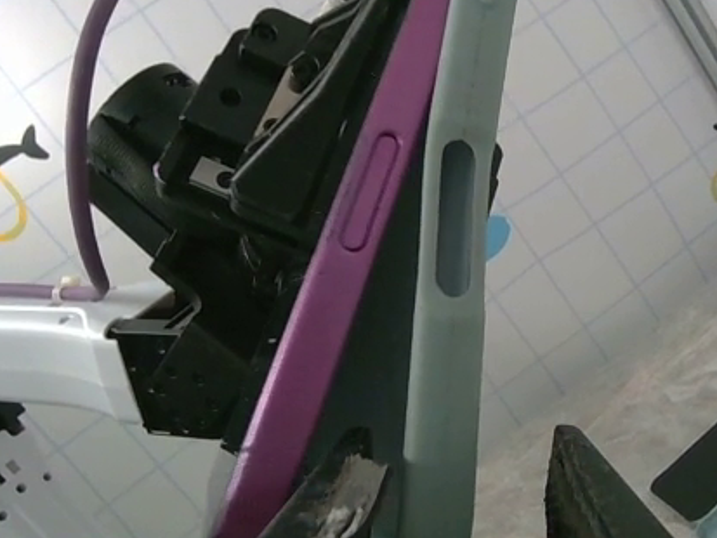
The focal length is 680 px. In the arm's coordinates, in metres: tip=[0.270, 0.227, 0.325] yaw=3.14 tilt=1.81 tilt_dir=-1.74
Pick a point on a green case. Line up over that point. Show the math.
Green case: at (469, 144)
Where the gripper would land: (463, 462)
Gap right in the image ≈ 0.025 m
Gap up in the image ≈ 0.007 m
Image right, in the arm's axes = (cos(yaw), sin(yaw)) = (cos(3.14), sin(3.14)) = (-1.000, 0.002)
Image up, in the arm's axes = (-sin(yaw), cos(yaw)) = (-0.002, -1.000)
Move = gap right × image right + gap up × image up = 0.025 × (-1.000, 0.002) + 0.007 × (-0.002, -1.000) = (-0.025, -0.007) m
Goal = tip + move = (0.270, 0.227) + (-0.025, -0.007) = (0.245, 0.220) m
Distance to move = √((-0.025)² + (-0.007)²) = 0.026 m
Lined up to begin with (within 0.02 m)? 0.026 ≥ 0.02, so no
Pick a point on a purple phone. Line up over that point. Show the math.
Purple phone: at (358, 233)
Where the gripper would land: (463, 462)
Gap right in the image ≈ 0.000 m
Gap up in the image ≈ 0.030 m
Image right, in the arm's axes = (cos(yaw), sin(yaw)) = (cos(3.14), sin(3.14)) = (-1.000, 0.002)
Image up, in the arm's axes = (-sin(yaw), cos(yaw)) = (-0.002, -1.000)
Move = gap right × image right + gap up × image up = 0.000 × (-1.000, 0.002) + 0.030 × (-0.002, -1.000) = (0.000, -0.030) m
Goal = tip + move = (0.270, 0.227) + (0.000, -0.030) = (0.270, 0.197) m
Distance to move = √(0.000² + (-0.030)²) = 0.030 m
Lined up to begin with (within 0.02 m)? 0.030 ≥ 0.02, so no
